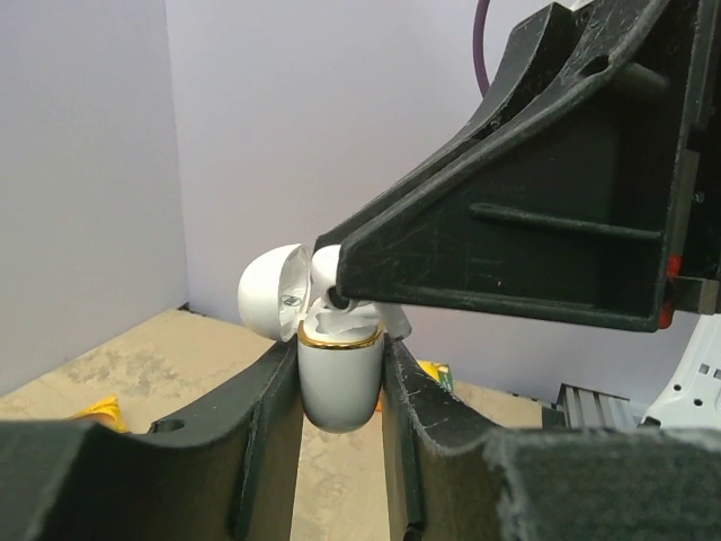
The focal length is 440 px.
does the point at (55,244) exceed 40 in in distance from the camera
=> no
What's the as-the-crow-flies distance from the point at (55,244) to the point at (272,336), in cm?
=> approx. 66.9 cm
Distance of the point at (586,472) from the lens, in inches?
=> approx. 1.3 in
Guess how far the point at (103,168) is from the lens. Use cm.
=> approx. 67.3 cm
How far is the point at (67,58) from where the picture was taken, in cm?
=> approx. 59.1 cm
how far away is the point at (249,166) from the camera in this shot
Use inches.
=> approx. 30.4 in
